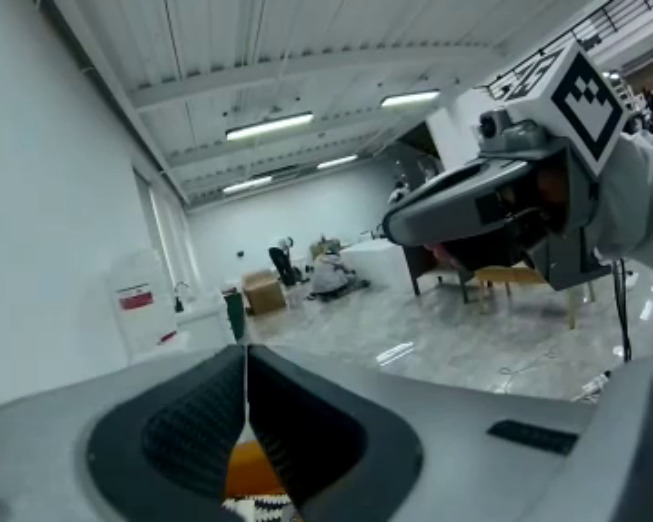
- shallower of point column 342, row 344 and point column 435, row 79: point column 342, row 344
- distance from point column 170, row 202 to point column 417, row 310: 3.80 metres
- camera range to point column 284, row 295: 5.02 metres
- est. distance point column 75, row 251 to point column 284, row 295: 4.22 metres
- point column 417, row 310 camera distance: 3.21 metres
